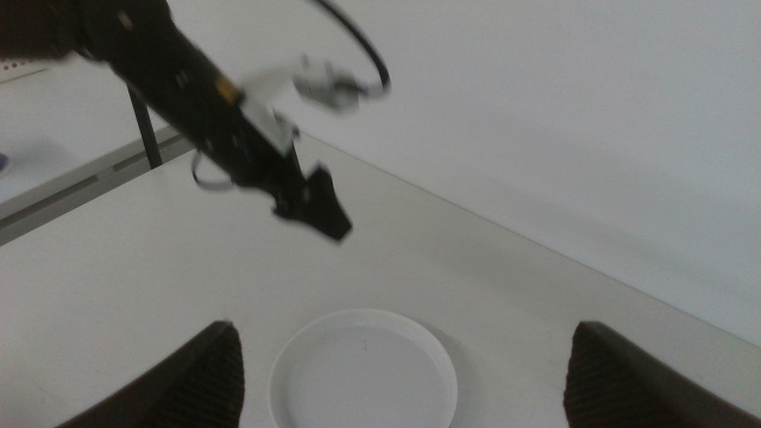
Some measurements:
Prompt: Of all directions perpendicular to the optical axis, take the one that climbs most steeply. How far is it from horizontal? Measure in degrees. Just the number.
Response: 48

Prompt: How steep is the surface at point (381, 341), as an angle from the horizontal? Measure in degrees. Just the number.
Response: 1

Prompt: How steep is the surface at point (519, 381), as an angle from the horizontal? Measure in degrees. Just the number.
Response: 0

